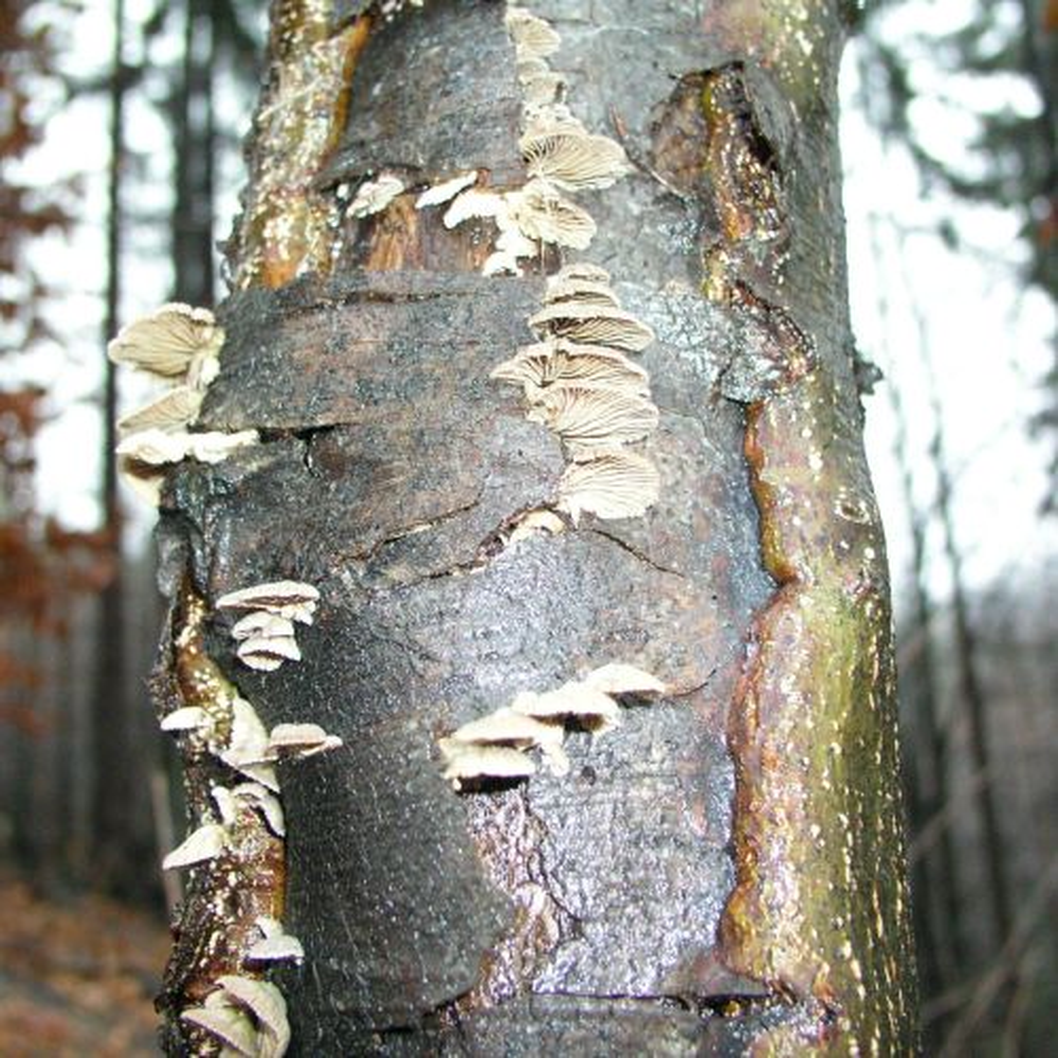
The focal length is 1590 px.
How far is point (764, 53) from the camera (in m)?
0.361
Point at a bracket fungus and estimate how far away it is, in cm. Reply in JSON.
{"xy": [593, 415], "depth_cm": 31.6}
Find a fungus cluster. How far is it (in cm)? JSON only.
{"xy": [591, 394], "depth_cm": 31.5}
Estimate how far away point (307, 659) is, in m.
0.319
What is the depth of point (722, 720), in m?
0.309
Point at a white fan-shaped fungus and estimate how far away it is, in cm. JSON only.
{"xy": [168, 341], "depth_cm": 38.4}
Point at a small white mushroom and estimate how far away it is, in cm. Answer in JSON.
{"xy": [572, 369], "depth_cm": 32.0}
